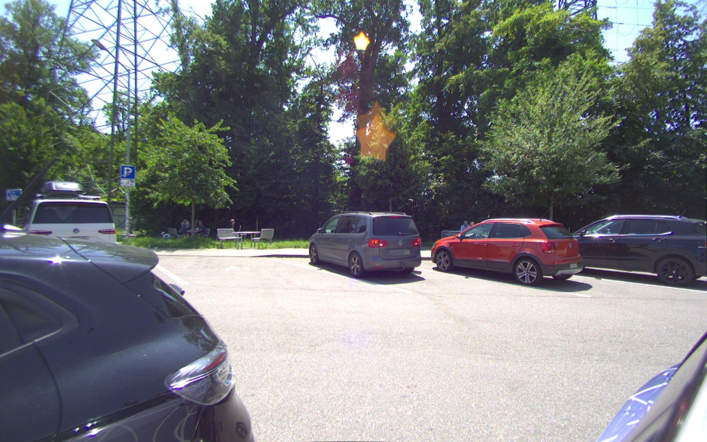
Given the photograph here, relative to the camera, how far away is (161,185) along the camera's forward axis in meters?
17.0

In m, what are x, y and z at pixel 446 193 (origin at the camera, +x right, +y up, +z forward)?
(6.64, 1.51, 24.87)

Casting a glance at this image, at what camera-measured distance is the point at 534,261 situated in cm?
820

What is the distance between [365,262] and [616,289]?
17.5 feet

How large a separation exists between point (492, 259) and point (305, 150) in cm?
1924

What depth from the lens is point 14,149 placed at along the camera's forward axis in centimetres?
2563

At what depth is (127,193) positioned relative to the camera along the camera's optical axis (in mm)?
30795

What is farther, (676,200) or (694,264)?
(676,200)

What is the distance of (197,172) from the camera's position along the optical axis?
19.7 meters

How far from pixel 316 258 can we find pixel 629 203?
61.0 feet

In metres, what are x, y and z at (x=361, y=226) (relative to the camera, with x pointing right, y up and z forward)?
(0.33, -0.25, 9.44)

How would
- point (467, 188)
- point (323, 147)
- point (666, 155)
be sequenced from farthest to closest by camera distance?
point (323, 147)
point (467, 188)
point (666, 155)

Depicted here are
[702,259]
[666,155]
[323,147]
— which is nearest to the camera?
[702,259]

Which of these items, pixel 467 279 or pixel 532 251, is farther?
pixel 467 279

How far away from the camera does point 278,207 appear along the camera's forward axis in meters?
27.3

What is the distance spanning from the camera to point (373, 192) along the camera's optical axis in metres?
18.8

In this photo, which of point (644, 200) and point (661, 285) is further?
point (644, 200)

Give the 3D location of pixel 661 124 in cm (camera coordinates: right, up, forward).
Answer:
(1874, 531, 2188)

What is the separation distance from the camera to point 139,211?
30817mm

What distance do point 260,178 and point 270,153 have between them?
8.74ft

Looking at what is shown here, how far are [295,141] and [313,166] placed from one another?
87.9 inches

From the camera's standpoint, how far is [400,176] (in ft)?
59.2

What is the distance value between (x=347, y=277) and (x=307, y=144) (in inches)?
730
